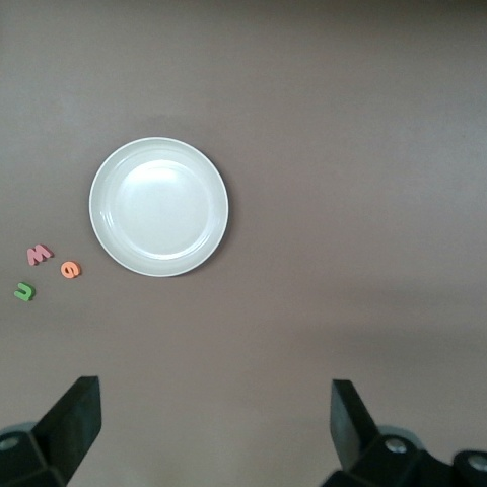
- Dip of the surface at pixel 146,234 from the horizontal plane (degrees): 0
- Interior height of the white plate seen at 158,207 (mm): 18
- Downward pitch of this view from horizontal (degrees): 82
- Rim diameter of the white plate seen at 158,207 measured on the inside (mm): 186
